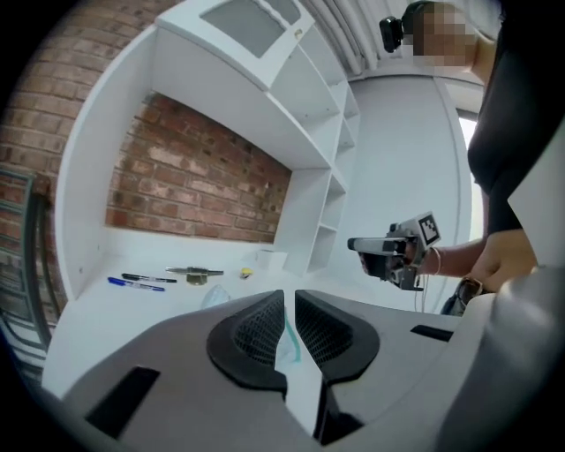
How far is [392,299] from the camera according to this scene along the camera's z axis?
593 mm

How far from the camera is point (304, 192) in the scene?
0.63 meters

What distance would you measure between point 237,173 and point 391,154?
3.223ft

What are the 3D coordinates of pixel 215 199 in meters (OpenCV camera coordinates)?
(-0.296, -0.117, 0.521)

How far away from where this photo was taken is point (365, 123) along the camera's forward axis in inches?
31.36

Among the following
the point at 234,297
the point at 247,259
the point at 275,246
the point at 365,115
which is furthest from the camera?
the point at 365,115

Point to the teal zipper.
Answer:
(288, 340)

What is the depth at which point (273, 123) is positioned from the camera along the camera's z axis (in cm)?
35.3

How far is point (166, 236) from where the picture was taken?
13.49 inches

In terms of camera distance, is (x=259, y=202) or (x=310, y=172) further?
(x=259, y=202)

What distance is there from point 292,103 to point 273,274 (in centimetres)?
83.9

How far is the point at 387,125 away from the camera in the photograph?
0.73m

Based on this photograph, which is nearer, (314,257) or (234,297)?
(234,297)

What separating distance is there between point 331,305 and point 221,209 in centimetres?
58.0

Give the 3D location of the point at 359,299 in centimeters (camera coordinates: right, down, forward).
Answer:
(30.9, 30.7, 48.1)

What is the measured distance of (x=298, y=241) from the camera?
61.4 centimetres

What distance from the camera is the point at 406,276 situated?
201mm

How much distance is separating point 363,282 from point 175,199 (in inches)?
38.62
